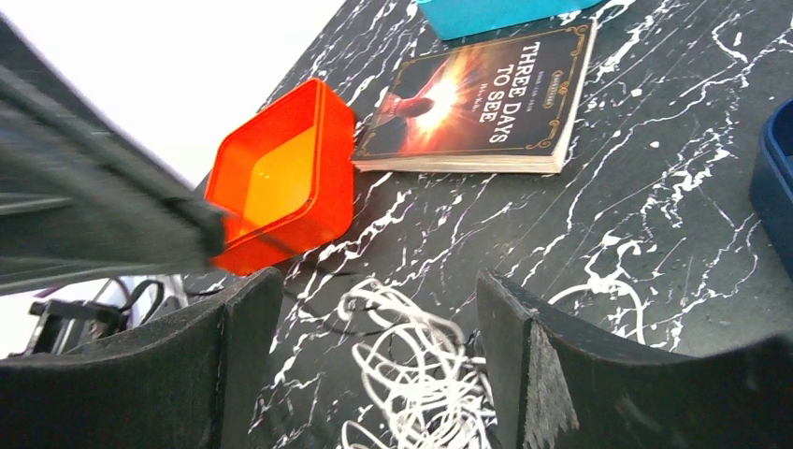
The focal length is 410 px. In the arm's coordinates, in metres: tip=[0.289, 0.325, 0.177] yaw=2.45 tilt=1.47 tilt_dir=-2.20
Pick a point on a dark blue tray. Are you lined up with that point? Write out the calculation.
Dark blue tray: at (771, 178)
Where the gripper would land, going straight down: (521, 366)
Offset right in the image ≈ 0.147 m
Offset up in the image ≈ 0.053 m
Image right, in the arm's axes = (cos(yaw), sin(yaw)) = (cos(2.45), sin(2.45)) = (-0.770, 0.638)
Image up, in the arm's axes = (-sin(yaw), cos(yaw)) = (-0.638, -0.770)
Move = offset right × image right + offset up × image up = 0.147 × (-0.770, 0.638) + 0.053 × (-0.638, -0.770) = (-0.147, 0.053) m
Target = tip + move = (0.289, 0.325) + (-0.147, 0.053) = (0.142, 0.378) m
Length of the move = √((-0.147)² + 0.053²) = 0.156 m
Lined up (within 0.02 m)? 0.156 ≥ 0.02, so no
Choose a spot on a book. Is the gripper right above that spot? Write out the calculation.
Book: at (474, 114)
Where the gripper would land, going straight down: (521, 366)
Offset right in the image ≈ 0.005 m, ignoring height (the point only appears left of the landing spot because of the viewpoint)
Offset up in the image ≈ 0.212 m
Image right, in the arm's axes = (cos(yaw), sin(yaw)) = (cos(2.45), sin(2.45)) = (-0.770, 0.638)
Image up, in the arm's axes = (-sin(yaw), cos(yaw)) = (-0.638, -0.770)
Move = offset right × image right + offset up × image up = 0.005 × (-0.770, 0.638) + 0.212 × (-0.638, -0.770) = (-0.139, -0.160) m
Target = tip + move = (0.289, 0.325) + (-0.139, -0.160) = (0.150, 0.165) m
Length of the move = √((-0.139)² + (-0.160)²) = 0.212 m
Lined up (within 0.02 m)? 0.212 ≥ 0.02, so no
